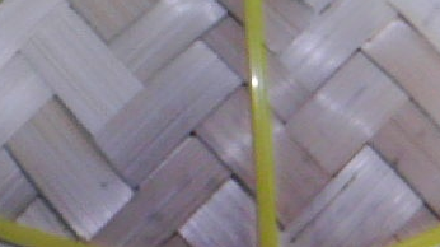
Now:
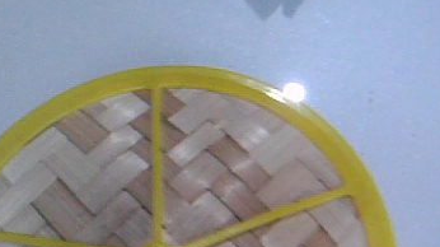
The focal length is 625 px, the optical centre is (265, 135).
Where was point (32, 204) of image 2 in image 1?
[7, 148]
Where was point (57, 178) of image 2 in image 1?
[54, 96]
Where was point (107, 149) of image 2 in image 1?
[152, 36]
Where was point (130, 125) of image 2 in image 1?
out of view
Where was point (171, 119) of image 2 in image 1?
out of view
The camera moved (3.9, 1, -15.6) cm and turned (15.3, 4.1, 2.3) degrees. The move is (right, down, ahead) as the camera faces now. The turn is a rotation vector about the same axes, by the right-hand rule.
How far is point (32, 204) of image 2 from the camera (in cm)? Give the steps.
In image 1: (7, 148)
Lens distortion: small
Corrected for the turn = (7, 148) rotated by (-15.3, -4.1, -2.3) degrees = (-56, 336)
Disparity in y = 336 - 204 = 132 px
Pixels from centre = 336 - 135 = 201 px
Depth = (focal length * move down - pixels from centre * move ahead) / disparity = (625 * 1 - 201 * (-15.6)) / 132 = (625 - (-3135.6)) / 132 = 3760.6 / 132 = 28.5 cm
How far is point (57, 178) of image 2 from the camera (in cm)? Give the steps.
In image 1: (54, 96)
Lens distortion: small
Corrected for the turn = (54, 96) rotated by (-15.3, -4.1, -2.3) degrees = (-1, 276)
Disparity in y = 276 - 178 = 98 px
Pixels from centre = 276 - 135 = 141 px
Depth = (focal length * move down - pixels from centre * move ahead) / disparity = (625 * 1 - 141 * (-15.6)) / 98 = (625 - (-2199.6)) / 98 = 2824.6 / 98 = 28.8 cm
